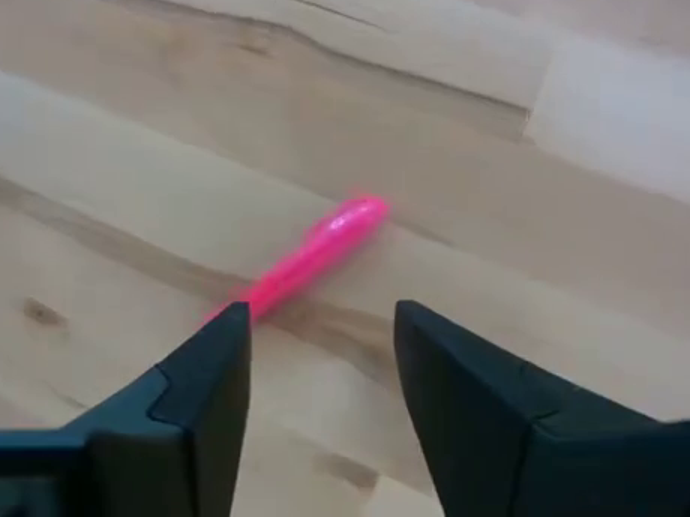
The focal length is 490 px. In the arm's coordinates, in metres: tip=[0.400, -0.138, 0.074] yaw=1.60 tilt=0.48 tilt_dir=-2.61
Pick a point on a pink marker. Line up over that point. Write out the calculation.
Pink marker: pixel (309, 258)
Spot straight below the gripper: (365, 302)
Gap right in the image: about -0.019 m
Gap up in the image: about 0.018 m
Image right, in the arm's axes = (cos(yaw), sin(yaw)) = (cos(1.60), sin(1.60)) = (-0.029, 1.000)
Image up, in the arm's axes = (-sin(yaw), cos(yaw)) = (-1.000, -0.029)
Move = gap right * image right + gap up * image up = -0.019 * (-0.029, 1.000) + 0.018 * (-1.000, -0.029) = (-0.017, -0.020) m
Goal = tip + move = (0.400, -0.138) + (-0.017, -0.020) = (0.383, -0.158) m
Length of the move = sqrt((-0.017)^2 + (-0.020)^2) = 0.026 m
Lined up before the move (within 0.02 m)? 0.026 >= 0.02, so no
